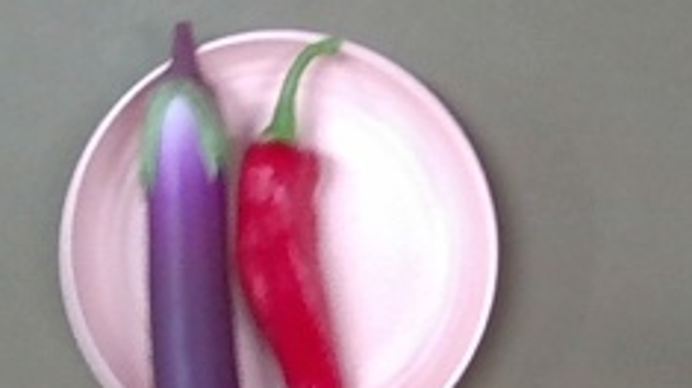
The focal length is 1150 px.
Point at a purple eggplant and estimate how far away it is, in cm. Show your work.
Location: (186, 142)
Edges: (150, 320), (232, 311)
Size in the image = sqrt((232 - 150)**2 + (320 - 311)**2) = 82 px
Physical size ~ 3.5 cm
Depth = focal length * physical size / size in the image = 1150 * 3.5 / 82 = 49.1 cm
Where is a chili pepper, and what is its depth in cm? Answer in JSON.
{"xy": [278, 189], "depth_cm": 49.7}
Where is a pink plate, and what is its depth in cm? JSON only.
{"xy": [407, 216], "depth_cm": 52.5}
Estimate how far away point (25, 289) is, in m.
0.554
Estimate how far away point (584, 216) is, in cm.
52.6
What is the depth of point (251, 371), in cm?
53.5
